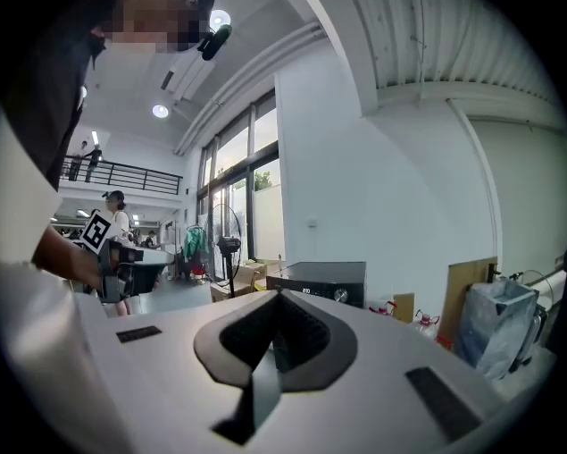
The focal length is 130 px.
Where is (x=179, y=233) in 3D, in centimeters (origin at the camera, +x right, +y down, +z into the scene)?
(-385.3, 25.9, 425.3)

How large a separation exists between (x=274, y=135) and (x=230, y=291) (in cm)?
273.3

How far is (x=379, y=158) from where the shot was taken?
1107 millimetres

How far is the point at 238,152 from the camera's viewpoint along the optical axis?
2988 millimetres

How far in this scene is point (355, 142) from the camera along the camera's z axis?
1231 mm

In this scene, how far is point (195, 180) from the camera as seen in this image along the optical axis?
4.149 metres

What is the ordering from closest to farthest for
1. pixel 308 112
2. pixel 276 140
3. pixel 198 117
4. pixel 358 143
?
1. pixel 358 143
2. pixel 308 112
3. pixel 276 140
4. pixel 198 117

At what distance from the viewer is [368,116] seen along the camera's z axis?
1.121 m

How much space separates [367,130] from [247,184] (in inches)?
87.53

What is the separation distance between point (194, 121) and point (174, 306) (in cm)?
512.3

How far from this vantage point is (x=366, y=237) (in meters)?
1.192

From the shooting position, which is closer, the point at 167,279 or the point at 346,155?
the point at 346,155

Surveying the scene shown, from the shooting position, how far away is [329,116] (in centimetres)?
137.8

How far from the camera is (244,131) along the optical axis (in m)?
2.951

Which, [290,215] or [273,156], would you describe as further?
[273,156]

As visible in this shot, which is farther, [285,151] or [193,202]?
[193,202]

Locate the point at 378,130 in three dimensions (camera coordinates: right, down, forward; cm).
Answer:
(101.8, -103.7, 108.1)

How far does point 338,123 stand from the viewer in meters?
1.322

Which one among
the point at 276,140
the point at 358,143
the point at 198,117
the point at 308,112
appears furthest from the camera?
the point at 198,117

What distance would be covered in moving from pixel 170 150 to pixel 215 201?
3.960 meters

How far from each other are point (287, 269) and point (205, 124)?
520.0 centimetres

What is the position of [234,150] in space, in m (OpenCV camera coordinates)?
(-1.278, -1.985, 3.114)

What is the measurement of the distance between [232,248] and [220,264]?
2.269 meters
